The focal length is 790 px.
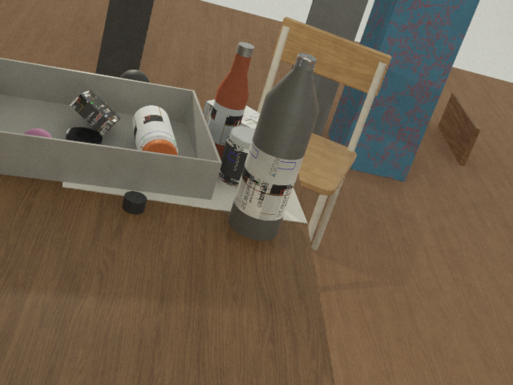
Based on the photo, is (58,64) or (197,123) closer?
(197,123)

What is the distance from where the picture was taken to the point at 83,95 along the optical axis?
1421 millimetres

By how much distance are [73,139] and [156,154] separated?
7.00 inches

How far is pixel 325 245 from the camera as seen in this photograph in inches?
129.07

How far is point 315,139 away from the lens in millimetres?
3016

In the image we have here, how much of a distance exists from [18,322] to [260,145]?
46.3 cm

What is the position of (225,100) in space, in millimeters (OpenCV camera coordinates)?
(-57, -169, 1460)

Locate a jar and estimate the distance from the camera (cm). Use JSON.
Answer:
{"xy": [154, 131], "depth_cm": 140.1}

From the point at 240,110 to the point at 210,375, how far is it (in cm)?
60.9

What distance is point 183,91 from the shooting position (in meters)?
1.594

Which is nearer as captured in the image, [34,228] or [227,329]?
[227,329]

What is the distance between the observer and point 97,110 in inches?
55.88

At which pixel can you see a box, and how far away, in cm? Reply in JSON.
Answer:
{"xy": [94, 111], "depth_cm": 142.0}

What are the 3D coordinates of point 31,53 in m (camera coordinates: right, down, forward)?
(-1.182, -0.731, 4.172)

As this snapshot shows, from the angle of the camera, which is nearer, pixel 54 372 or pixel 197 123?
pixel 54 372

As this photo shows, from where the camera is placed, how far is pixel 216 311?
1122 mm

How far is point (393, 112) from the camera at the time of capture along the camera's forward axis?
386.4cm

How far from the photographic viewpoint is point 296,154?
1250 mm

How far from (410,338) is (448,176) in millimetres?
1606
